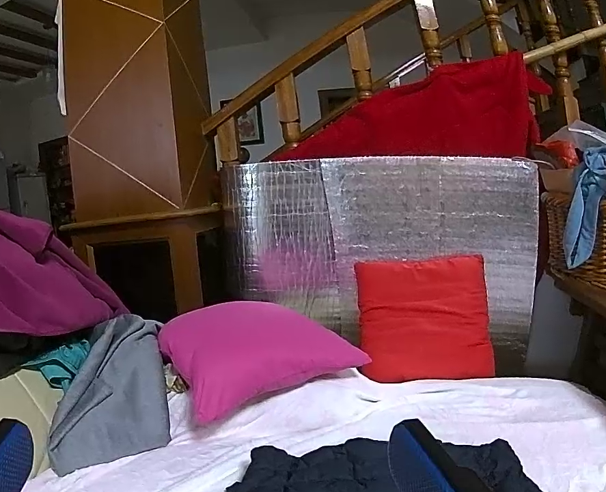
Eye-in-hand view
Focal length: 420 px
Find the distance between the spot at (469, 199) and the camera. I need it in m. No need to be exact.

Around 1.2 m.

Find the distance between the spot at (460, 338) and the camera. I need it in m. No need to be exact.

Around 1.1 m.

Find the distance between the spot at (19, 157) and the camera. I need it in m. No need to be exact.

Around 4.3 m.

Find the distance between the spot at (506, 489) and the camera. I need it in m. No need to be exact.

Around 0.5 m.

